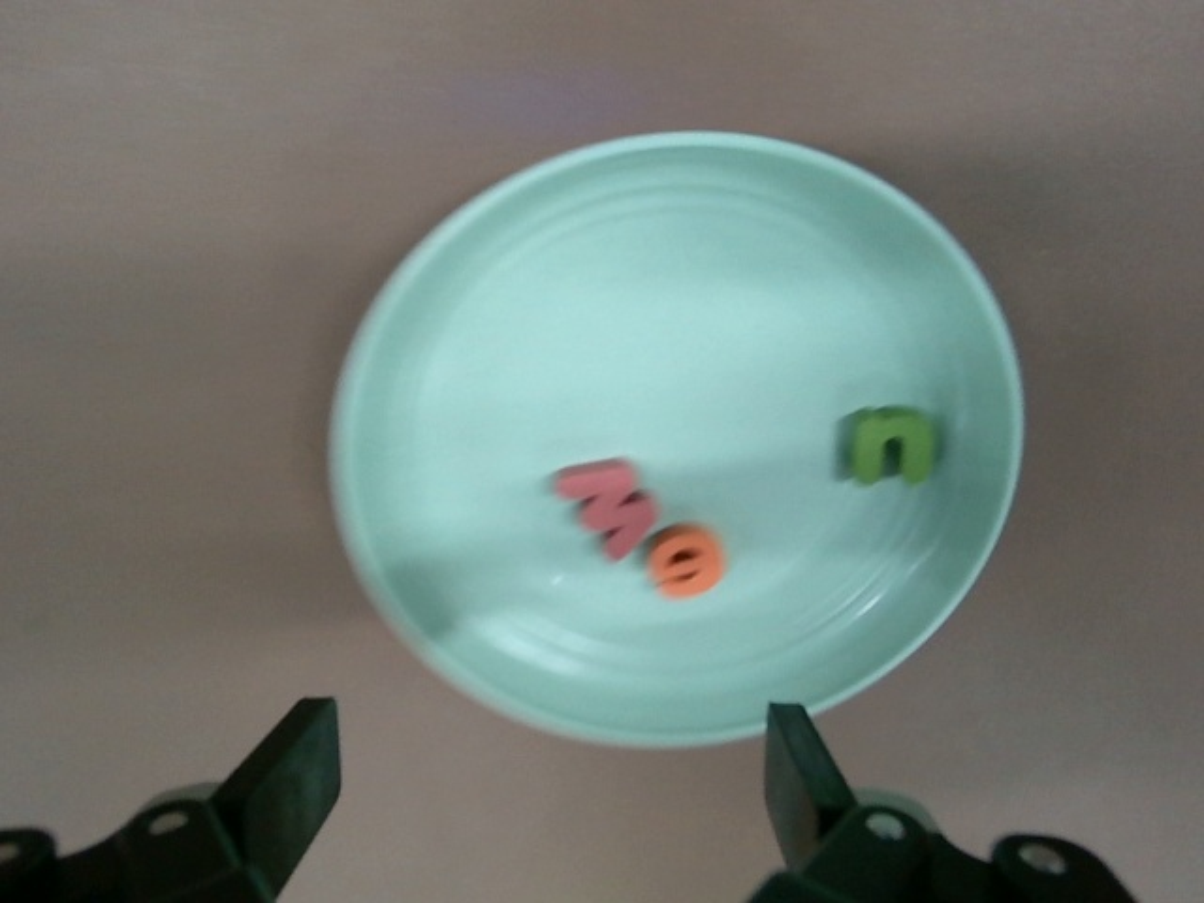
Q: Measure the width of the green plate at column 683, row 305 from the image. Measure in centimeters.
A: 19.5 cm
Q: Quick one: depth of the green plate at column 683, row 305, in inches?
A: 8.3 in
